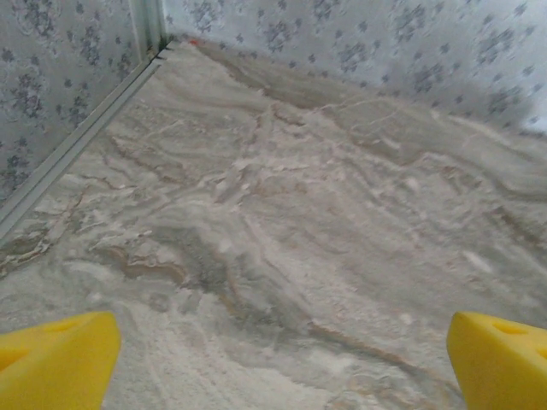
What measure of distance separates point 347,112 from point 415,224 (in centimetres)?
18.7

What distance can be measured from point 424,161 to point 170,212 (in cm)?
31.8

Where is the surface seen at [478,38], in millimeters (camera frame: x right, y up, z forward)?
(264, 213, 424)

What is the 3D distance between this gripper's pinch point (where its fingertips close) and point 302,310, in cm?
20.5

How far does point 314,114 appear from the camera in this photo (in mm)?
451

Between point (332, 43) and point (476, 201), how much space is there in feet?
0.943

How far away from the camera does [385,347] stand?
0.281 m

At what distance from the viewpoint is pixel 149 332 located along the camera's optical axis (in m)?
0.258

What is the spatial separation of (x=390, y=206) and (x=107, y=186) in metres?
0.300

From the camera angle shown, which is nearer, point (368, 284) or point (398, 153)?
point (368, 284)

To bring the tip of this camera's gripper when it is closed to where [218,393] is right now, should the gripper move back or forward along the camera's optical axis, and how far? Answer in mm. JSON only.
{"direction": "forward", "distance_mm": 149}

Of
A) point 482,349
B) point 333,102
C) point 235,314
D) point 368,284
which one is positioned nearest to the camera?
point 482,349

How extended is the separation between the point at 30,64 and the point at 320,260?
37.4 cm

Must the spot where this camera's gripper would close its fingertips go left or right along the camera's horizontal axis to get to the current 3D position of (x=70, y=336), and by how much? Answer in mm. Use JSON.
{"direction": "left", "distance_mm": 48}

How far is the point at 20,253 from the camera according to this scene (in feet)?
0.913

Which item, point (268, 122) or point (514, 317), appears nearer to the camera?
point (514, 317)

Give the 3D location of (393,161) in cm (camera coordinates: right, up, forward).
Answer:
(15.3, 5.4, 42.0)

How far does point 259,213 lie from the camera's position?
0.341 m

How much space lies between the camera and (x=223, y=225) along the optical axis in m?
0.326

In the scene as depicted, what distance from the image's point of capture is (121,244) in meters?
0.297

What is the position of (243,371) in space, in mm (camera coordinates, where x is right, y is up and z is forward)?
(-22, -126, 253)

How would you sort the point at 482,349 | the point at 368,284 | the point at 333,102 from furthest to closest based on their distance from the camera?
1. the point at 333,102
2. the point at 368,284
3. the point at 482,349

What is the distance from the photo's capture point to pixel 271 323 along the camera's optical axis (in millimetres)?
278

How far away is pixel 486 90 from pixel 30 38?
571 mm

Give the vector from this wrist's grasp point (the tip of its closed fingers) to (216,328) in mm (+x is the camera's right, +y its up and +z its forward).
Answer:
(-46, -64, 175)

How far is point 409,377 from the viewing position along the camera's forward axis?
269 mm

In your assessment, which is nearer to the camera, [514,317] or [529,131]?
[514,317]
